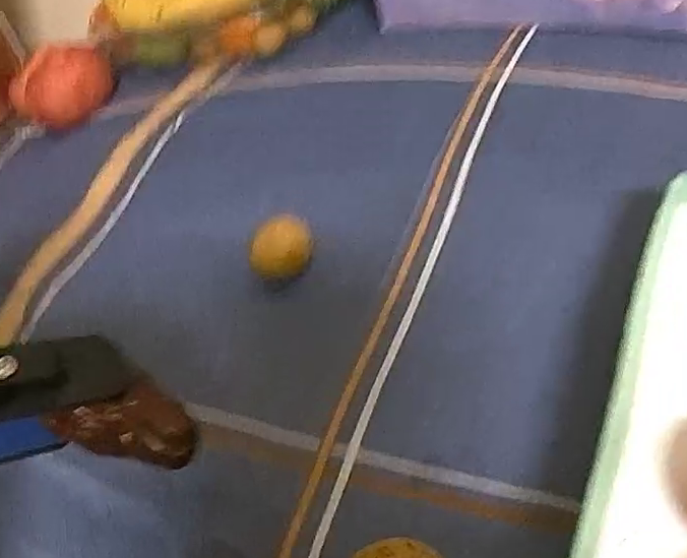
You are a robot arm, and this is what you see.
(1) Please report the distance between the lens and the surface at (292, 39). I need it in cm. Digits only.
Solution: 43.7
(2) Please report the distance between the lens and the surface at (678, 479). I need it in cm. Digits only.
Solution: 15.4
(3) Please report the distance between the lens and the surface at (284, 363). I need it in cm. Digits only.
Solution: 23.4
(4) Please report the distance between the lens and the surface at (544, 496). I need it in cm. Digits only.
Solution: 16.8
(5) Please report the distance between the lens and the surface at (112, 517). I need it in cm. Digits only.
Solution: 21.2
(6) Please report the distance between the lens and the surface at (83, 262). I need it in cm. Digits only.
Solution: 33.0
